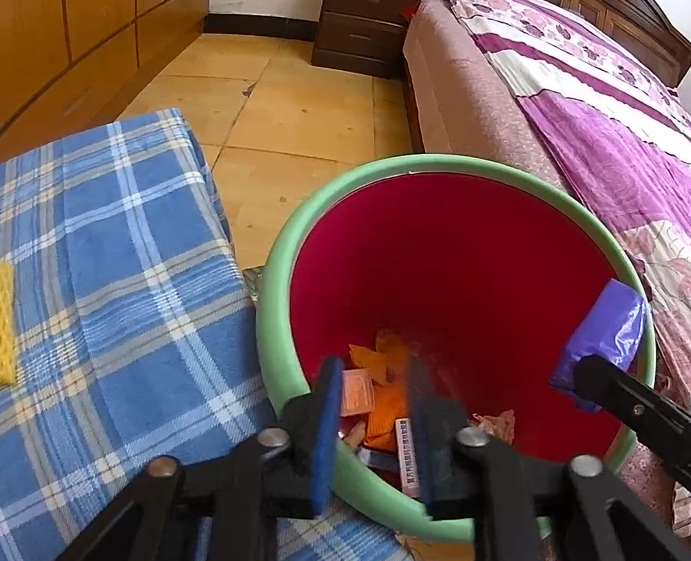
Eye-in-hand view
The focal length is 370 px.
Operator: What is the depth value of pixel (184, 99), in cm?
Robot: 122.9 cm.
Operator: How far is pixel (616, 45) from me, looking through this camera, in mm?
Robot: 1266 mm.
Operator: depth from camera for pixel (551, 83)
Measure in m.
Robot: 0.696 m.
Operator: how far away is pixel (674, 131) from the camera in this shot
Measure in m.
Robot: 0.930 m.
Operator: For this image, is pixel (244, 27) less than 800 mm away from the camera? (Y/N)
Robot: N.
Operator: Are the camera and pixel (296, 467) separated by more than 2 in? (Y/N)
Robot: Y.
